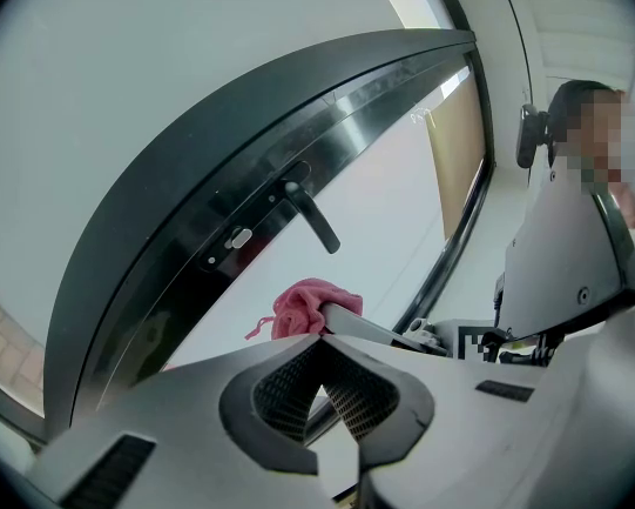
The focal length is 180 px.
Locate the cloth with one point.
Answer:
(306, 303)

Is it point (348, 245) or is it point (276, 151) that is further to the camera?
point (348, 245)

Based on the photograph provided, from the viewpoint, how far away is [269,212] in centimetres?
24.0

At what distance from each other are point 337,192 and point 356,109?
148 millimetres

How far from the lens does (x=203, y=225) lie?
0.189 m

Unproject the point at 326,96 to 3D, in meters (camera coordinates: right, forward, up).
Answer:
(0.011, 0.191, 0.218)

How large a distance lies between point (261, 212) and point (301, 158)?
3.65 inches

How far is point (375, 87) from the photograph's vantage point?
0.738 ft

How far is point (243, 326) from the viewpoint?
0.978 ft

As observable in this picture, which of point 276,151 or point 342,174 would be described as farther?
point 342,174

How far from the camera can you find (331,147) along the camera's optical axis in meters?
0.244

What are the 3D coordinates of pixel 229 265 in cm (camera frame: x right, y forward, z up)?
(-12.7, 24.4, -1.7)

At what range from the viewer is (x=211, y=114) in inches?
5.56

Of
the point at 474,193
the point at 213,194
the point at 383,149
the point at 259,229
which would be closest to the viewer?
the point at 213,194

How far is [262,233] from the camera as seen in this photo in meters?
0.251

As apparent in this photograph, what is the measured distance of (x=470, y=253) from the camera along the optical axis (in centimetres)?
71.4

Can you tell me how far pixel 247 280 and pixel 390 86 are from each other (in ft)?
1.472

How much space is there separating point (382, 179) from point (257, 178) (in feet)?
0.971
